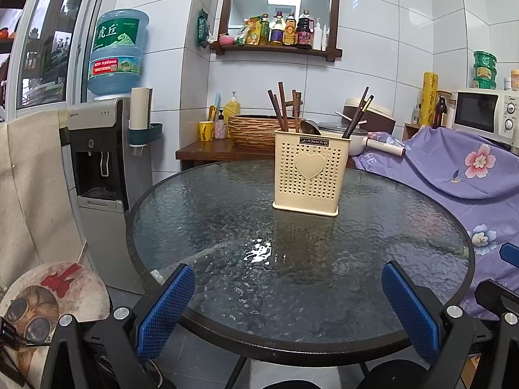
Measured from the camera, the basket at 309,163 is 43 centimetres away.
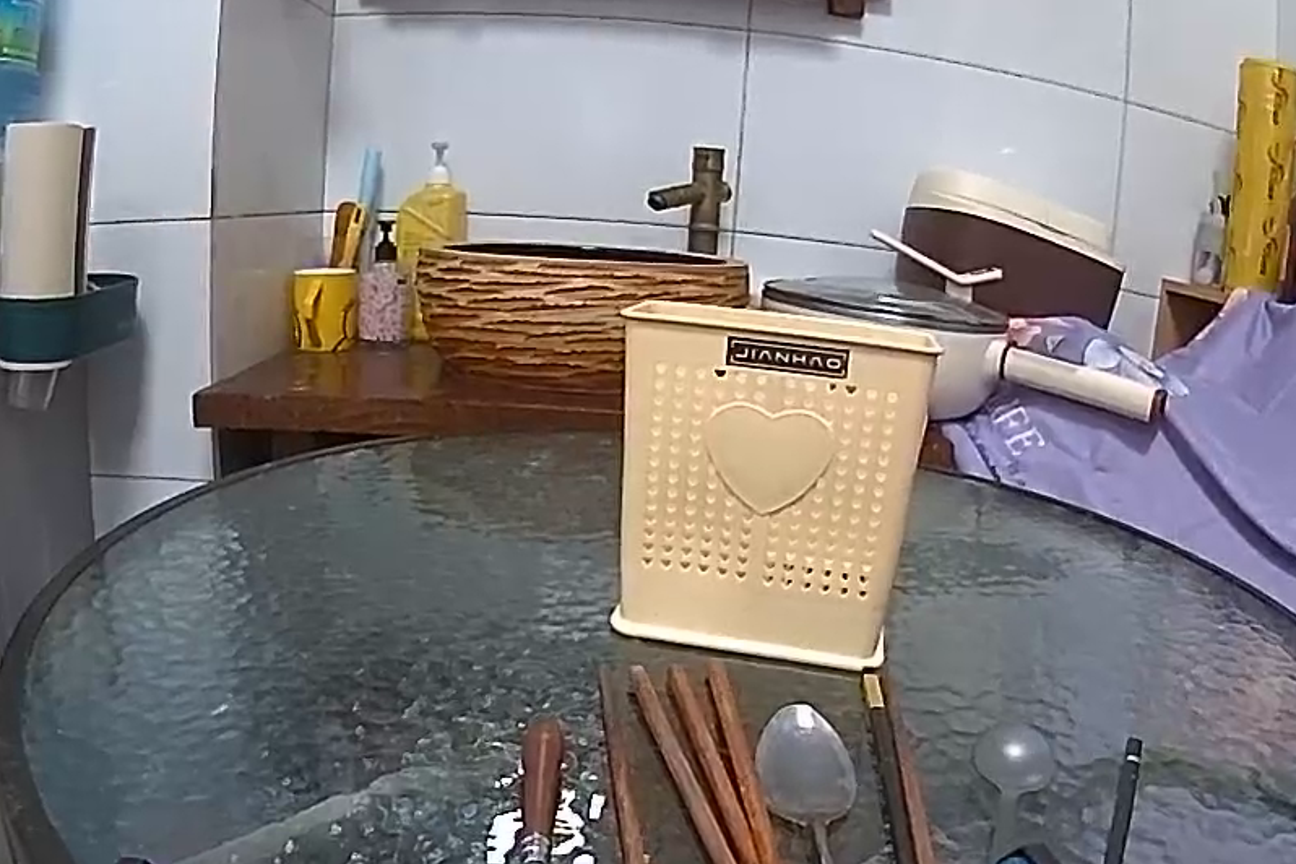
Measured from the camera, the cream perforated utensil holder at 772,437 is 43 centimetres away.
